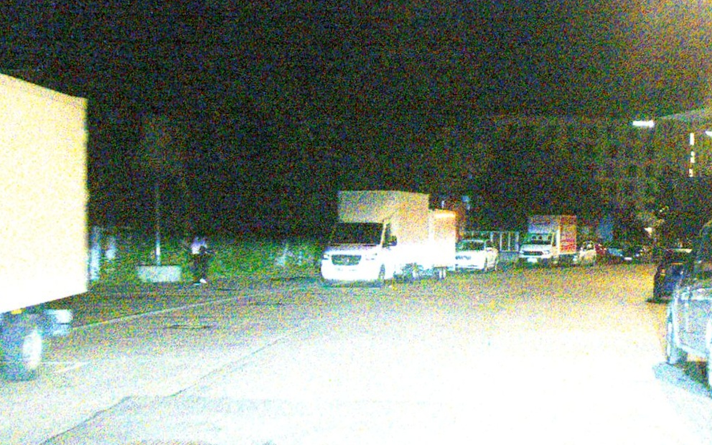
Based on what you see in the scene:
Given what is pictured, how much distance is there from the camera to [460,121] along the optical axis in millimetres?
56850

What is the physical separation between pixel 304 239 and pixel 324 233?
4.02 meters

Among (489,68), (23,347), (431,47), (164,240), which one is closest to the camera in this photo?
(23,347)

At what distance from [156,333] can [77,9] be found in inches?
777

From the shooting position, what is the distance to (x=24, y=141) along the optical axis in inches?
476

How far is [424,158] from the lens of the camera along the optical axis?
179 feet

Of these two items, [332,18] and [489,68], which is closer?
[332,18]

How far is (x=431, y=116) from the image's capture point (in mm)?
58573

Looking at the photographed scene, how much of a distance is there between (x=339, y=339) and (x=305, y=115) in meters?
23.8

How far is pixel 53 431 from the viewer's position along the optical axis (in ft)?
31.8

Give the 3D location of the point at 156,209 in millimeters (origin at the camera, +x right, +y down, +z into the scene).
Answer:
(-6616, -418, 39216)

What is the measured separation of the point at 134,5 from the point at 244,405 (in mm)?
29579

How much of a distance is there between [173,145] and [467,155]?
21.2m

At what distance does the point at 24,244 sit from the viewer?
12084mm

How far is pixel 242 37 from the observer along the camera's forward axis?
3641 centimetres

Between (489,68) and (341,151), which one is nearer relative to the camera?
(341,151)

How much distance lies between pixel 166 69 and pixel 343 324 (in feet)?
56.6

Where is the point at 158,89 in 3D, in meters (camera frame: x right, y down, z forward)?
(-6.29, -4.05, 37.54)

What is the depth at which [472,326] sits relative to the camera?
22309mm

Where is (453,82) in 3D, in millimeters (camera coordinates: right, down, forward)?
(4681, -6424, 55534)

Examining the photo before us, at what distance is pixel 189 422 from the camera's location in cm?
1022

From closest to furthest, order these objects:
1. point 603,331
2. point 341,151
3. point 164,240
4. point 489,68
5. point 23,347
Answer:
point 23,347, point 603,331, point 164,240, point 341,151, point 489,68

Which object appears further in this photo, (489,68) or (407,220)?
(489,68)
